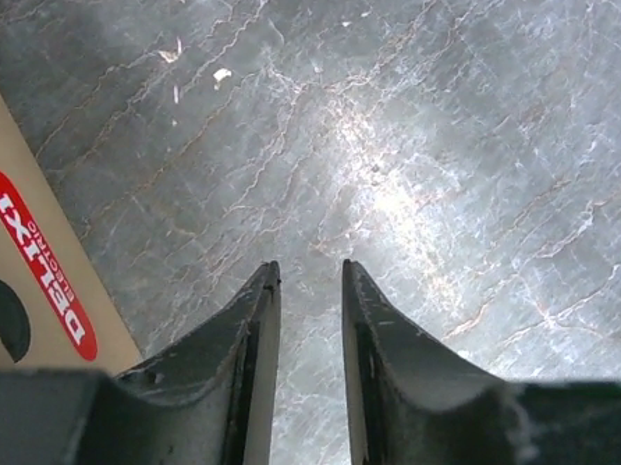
Which has the larger distance to the camera, the spot at (x=384, y=67) or the spot at (x=350, y=455)?

I think the spot at (x=350, y=455).

Is the camera more than 60 centimetres away from the spot at (x=270, y=106)?

no

Could you estimate how far the spot at (x=599, y=287) is from the camera in cm?

It's roughly 32.1 centimetres from the lens.

Taking depth into account, what's the distance between the spot at (x=599, y=287) and the spot at (x=567, y=82) in cm?

12.3 centimetres

How much further away from here is the spot at (x=538, y=297) than the spot at (x=159, y=31) in cm?

Estimated 7.1 centimetres.

distance from camera to the spot at (x=567, y=82) in cm?

I'd say 28.4 centimetres.

I'd like to know the distance between the spot at (x=159, y=31) and the spot at (x=350, y=455). Give it in cm.

My estimate is 25.2 centimetres.

